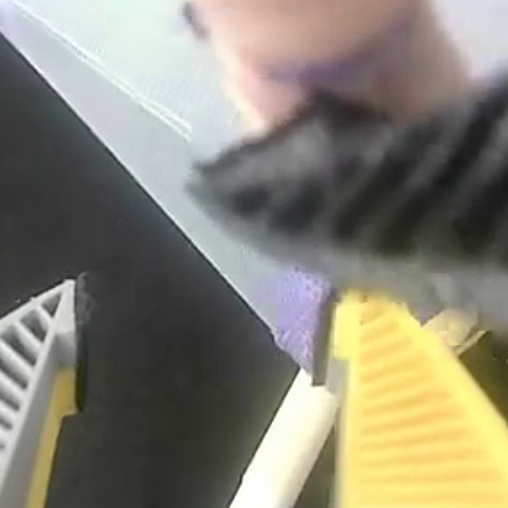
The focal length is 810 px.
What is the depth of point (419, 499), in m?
0.081
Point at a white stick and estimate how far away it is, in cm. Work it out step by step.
Pixel: (276, 474)
Endpoints: (251, 459), (303, 486)
Span in pixels = sqrt((303 - 251)**2 + (486 - 459)**2) = 59 px
Physical span ~ 1.3 cm
Distance from the camera = focal length * physical span / span in pixels = 810 * 1.3 / 59 = 17.8 cm
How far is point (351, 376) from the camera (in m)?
0.103
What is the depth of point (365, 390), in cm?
10.0
